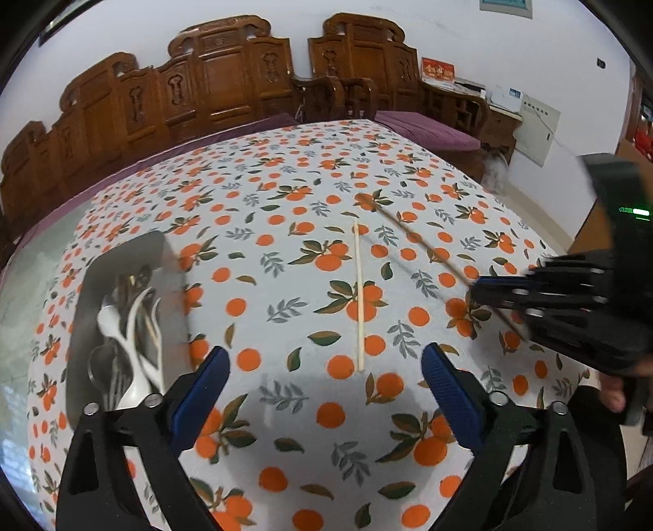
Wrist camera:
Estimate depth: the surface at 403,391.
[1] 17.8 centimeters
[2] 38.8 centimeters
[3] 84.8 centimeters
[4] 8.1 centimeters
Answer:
[1]
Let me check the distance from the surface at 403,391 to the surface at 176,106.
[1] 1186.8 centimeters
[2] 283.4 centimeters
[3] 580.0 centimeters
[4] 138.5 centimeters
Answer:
[4]
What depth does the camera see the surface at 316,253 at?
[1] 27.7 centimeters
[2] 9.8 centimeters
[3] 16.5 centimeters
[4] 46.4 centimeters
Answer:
[1]
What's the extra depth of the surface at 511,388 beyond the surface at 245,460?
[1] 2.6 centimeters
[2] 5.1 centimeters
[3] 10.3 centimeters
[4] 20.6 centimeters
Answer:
[1]
